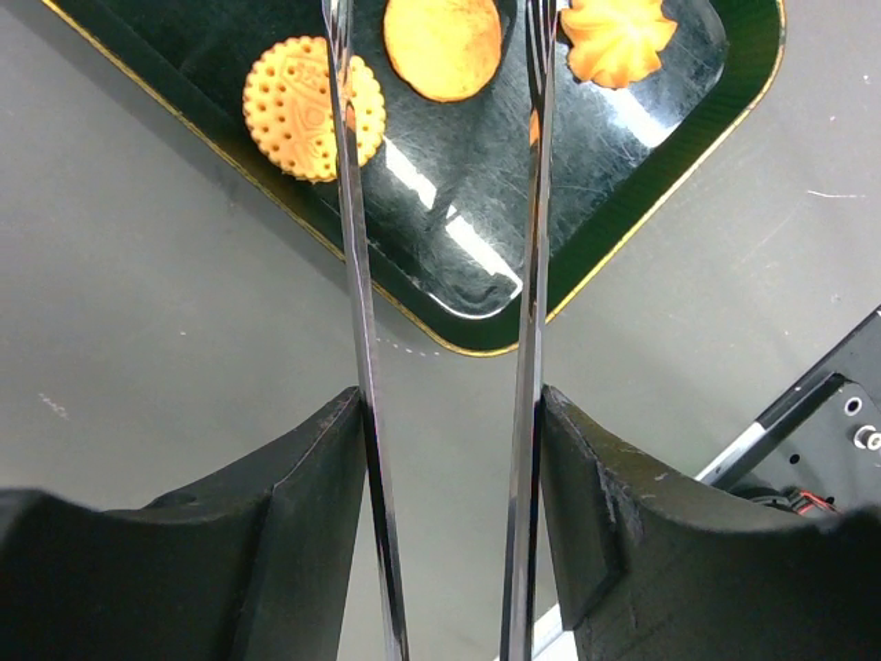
Q1. If a strip of tape covers one side edge of the picture far enough to hide the scalloped orange flower cookie at pixel (620, 37) but not the round orange cookie at pixel (289, 116), which edge is it on: right or left?
A1. right

Q2. Would pushing the scalloped orange flower cookie at pixel (620, 37) toward the round orange cookie at pixel (289, 116) send it rightward in this image?
A2. no

